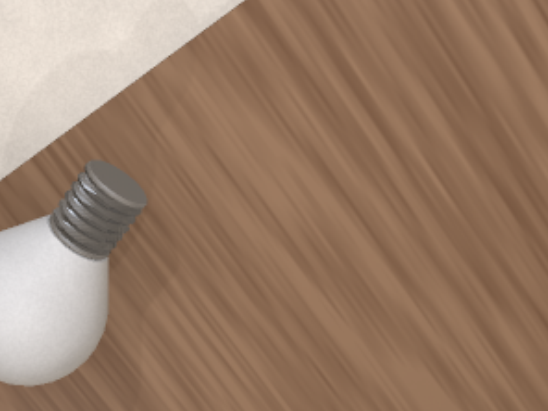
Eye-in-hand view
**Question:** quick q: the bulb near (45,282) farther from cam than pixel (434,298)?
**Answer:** no

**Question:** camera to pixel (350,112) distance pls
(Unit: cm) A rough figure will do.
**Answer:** 19

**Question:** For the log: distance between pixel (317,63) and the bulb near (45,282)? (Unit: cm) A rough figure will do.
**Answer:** 8

